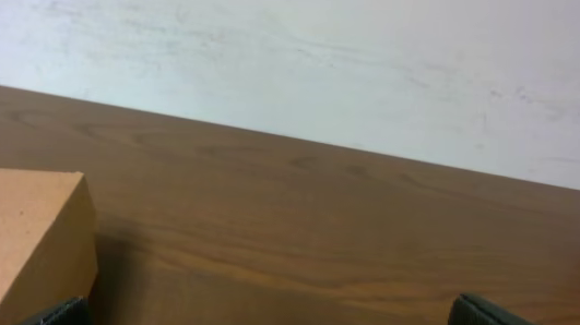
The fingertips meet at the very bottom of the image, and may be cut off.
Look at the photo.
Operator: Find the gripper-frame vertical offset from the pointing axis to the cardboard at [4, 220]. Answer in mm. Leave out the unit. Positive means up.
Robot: -25
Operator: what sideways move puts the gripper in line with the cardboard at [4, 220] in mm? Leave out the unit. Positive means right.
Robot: -145
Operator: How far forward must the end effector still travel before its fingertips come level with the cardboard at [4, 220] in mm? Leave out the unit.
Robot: 101
